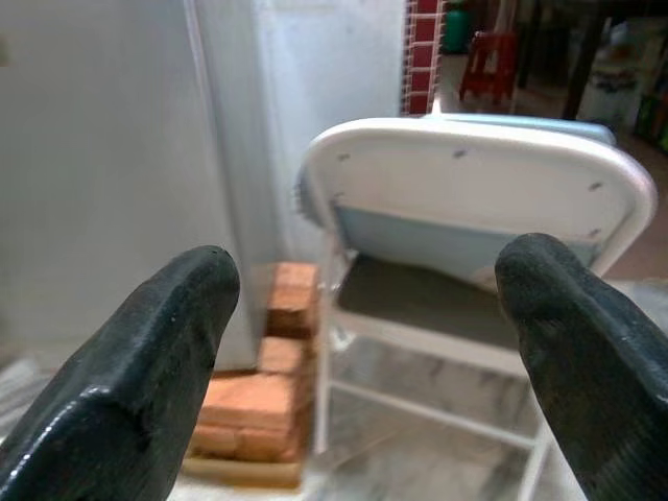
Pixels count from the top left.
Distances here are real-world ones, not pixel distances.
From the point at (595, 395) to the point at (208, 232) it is 652 millimetres.
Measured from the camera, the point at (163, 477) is 68 millimetres away.
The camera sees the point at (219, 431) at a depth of 834 millimetres.
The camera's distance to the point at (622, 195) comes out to 446 millimetres.
